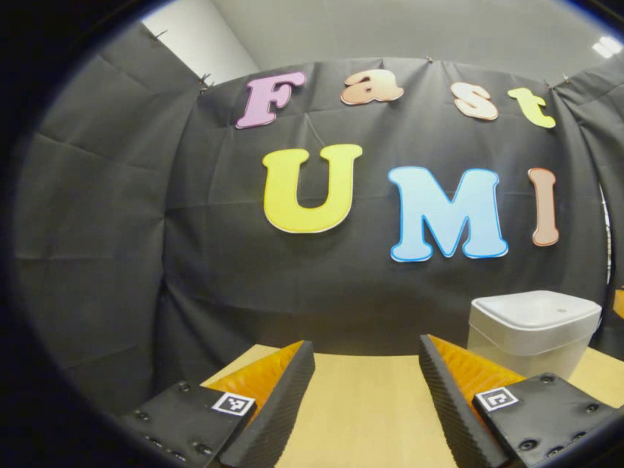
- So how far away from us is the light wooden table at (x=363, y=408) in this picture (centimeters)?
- 41.9cm
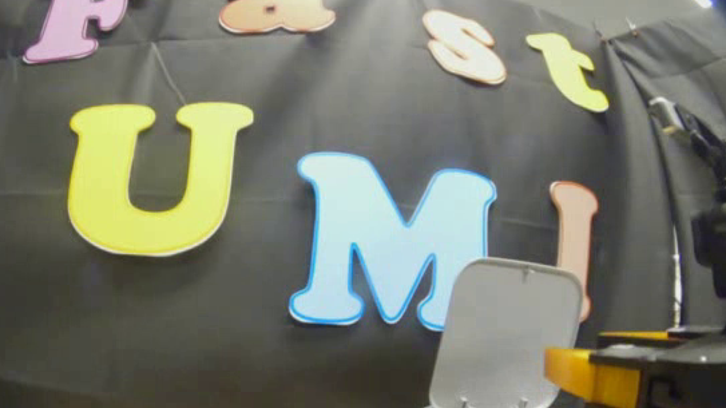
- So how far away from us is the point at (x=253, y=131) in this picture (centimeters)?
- 80.0cm
